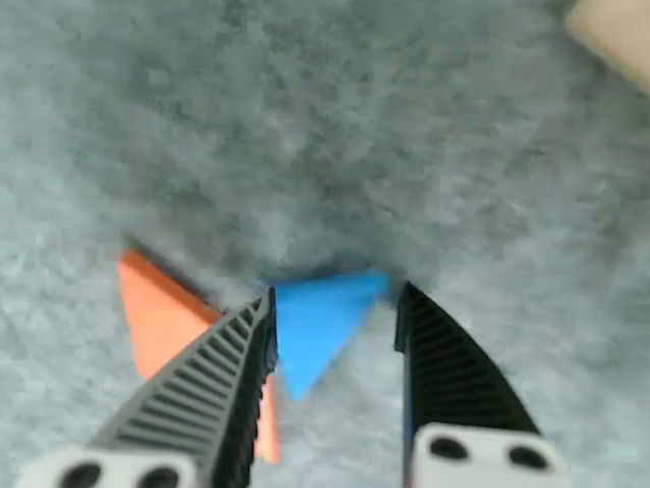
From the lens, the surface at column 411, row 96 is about 12 centimetres away.
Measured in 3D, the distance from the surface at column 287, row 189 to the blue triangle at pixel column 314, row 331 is 4 centimetres.
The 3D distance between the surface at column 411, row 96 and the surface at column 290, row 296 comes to 7 centimetres.
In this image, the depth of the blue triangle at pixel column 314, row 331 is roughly 14 centimetres.
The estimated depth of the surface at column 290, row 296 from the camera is 14 centimetres.
